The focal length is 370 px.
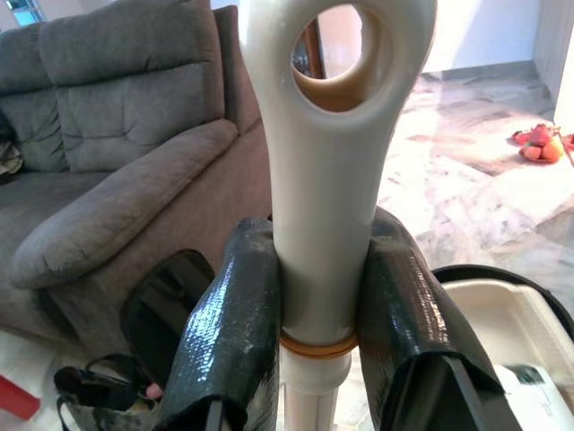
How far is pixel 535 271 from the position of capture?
41.03 inches

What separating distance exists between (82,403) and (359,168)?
0.999 m

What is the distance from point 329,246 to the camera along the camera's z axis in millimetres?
71

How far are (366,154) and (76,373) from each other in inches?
41.63

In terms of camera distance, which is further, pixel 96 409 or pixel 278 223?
pixel 96 409

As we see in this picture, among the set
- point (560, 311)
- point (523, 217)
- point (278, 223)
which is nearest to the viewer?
point (278, 223)

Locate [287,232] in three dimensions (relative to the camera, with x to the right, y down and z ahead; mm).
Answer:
(0, 4, 72)

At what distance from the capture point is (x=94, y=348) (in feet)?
2.877

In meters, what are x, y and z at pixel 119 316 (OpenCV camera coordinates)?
(-0.368, 0.224, 0.788)

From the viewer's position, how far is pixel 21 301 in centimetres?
84.8

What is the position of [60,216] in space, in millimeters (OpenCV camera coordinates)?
(-503, 9, 798)

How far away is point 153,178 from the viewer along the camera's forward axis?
0.853 meters

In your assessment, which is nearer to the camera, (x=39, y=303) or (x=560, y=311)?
(x=560, y=311)

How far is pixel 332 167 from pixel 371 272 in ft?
0.088

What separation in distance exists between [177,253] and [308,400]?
815 mm

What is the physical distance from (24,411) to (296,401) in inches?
48.00

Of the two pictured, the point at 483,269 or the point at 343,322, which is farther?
the point at 483,269

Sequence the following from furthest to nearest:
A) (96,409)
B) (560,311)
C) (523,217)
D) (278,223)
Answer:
(523,217) → (96,409) → (560,311) → (278,223)

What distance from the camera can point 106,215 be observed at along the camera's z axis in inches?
30.48

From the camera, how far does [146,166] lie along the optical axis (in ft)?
2.921

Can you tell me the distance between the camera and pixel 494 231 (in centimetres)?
122.1

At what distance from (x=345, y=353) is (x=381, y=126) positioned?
0.192 ft

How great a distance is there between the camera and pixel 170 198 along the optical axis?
86.3 cm
